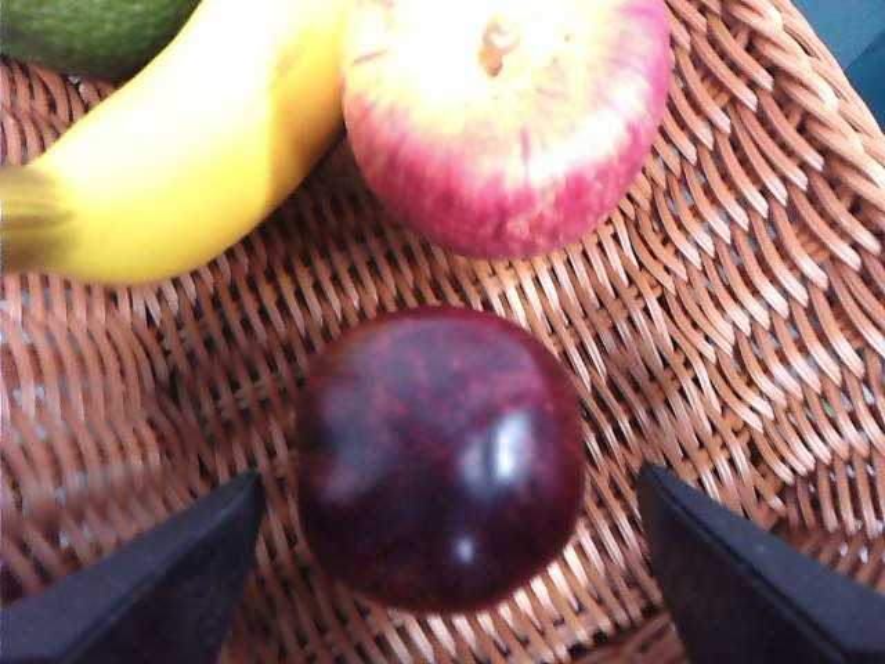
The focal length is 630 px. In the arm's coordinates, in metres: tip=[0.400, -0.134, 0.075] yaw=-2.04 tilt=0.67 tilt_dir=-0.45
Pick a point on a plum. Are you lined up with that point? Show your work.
Plum: at (439, 457)
Spot straight below the gripper: (458, 483)
Gap right in the picture ≈ -0.002 m
Gap up in the picture ≈ 0.002 m
Picture right, in the arm's axes = (cos(yaw), sin(yaw)) = (cos(-2.04), sin(-2.04)) = (-0.452, -0.892)
Picture up, in the arm's axes = (-sin(yaw), cos(yaw)) = (0.892, -0.452)
Move = gap right × picture right + gap up × picture up = -0.002 × (-0.452, -0.892) + 0.002 × (0.892, -0.452) = (0.003, 0.001) m
New position = tip + move = (0.400, -0.134) + (0.003, 0.001) = (0.403, -0.133) m
Length of the move = √(0.003² + 0.001²) = 0.003 m
Lined up (within 0.02 m)? 0.003 < 0.02, so yes
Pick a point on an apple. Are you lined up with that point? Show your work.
Apple: at (504, 119)
Spot straight below the gripper: (458, 483)
Gap right in the picture ≈ 0.010 m
Gap up in the picture ≈ 0.062 m
Picture right, in the arm's axes = (cos(yaw), sin(yaw)) = (cos(-2.04), sin(-2.04)) = (-0.452, -0.892)
Picture up, in the arm's axes = (-sin(yaw), cos(yaw)) = (0.892, -0.452)
Move = gap right × picture right + gap up × picture up = 0.010 × (-0.452, -0.892) + 0.062 × (0.892, -0.452) = (0.051, -0.037) m
New position = tip + move = (0.400, -0.134) + (0.051, -0.037) = (0.451, -0.171) m
Length of the move = √(0.051² + (-0.037)²) = 0.063 m
Lined up (within 0.02 m)? 0.063 ≥ 0.02, so no
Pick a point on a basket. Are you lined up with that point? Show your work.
Basket: at (718, 334)
Spot straight below the gripper: (458, 483)
Gap right in the picture ≈ 0.068 m
Gap up in the picture ≈ 0.039 m
Picture right, in the arm's axes = (cos(yaw), sin(yaw)) = (cos(-2.04), sin(-2.04)) = (-0.452, -0.892)
Picture up, in the arm's axes = (-sin(yaw), cos(yaw)) = (0.892, -0.452)
Move = gap right × picture right + gap up × picture up = 0.068 × (-0.452, -0.892) + 0.039 × (0.892, -0.452) = (0.004, -0.078) m
New position = tip + move = (0.400, -0.134) + (0.004, -0.078) = (0.404, -0.212) m
Length of the move = √(0.004² + (-0.078)²) = 0.078 m
Lined up (within 0.02 m)? 0.078 ≥ 0.02, so no
